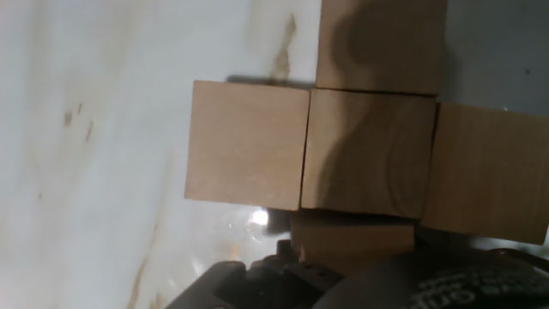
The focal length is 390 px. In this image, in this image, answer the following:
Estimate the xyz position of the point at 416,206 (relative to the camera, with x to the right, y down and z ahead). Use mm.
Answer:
(64, 24, 183)

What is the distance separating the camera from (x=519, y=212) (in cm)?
18.3

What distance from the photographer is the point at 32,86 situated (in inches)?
10.09

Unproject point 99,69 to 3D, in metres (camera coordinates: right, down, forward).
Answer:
(-0.117, -0.056, 0.253)

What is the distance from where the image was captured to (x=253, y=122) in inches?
7.33

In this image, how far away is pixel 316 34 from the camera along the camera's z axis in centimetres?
24.2

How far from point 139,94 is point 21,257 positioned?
0.448 ft

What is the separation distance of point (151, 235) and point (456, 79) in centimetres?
21.7

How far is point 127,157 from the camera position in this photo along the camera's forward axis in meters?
0.254

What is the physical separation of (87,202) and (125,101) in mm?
72

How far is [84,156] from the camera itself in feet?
0.839

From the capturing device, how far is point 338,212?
191 mm

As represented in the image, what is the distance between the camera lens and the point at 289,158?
186 millimetres

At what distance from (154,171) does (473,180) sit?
186mm

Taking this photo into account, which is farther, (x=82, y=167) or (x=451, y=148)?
(x=82, y=167)

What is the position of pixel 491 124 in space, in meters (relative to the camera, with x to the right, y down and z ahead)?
(0.099, -0.015, 0.182)

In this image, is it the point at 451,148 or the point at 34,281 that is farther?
the point at 34,281

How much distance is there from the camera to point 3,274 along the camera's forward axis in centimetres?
26.3

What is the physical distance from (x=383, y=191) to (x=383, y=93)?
0.046 meters

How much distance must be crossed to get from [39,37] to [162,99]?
3.59 inches
